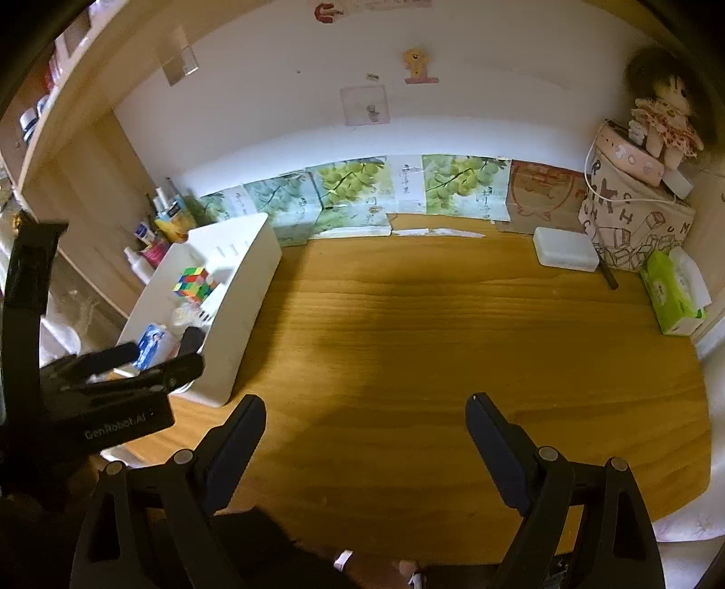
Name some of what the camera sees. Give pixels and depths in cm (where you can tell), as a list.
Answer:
- white flat box [565, 249]: 33.9 cm
- doll [666, 113]
- green tissue pack [673, 290]

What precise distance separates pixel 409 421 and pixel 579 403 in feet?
0.69

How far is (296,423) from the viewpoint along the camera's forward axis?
12.10 inches

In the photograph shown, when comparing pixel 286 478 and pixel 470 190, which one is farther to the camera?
pixel 470 190

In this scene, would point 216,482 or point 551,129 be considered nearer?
point 216,482

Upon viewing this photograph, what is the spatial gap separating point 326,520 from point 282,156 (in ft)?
1.86

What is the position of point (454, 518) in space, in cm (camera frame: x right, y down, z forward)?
(8.7, 19.8, 21.9)

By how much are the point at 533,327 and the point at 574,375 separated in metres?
0.08

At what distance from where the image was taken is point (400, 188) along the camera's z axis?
0.47 meters

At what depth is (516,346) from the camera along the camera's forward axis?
1.010 feet

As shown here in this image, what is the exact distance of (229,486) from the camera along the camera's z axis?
7.1 cm

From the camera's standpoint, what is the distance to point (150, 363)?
0.34 meters

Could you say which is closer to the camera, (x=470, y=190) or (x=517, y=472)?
(x=517, y=472)

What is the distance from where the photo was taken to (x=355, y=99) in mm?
338

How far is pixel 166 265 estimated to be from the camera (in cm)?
44.1

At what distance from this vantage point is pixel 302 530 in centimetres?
23.5

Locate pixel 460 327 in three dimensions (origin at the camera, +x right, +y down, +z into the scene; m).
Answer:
(0.117, 0.009, 0.337)

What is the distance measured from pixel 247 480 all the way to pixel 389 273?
0.34 metres
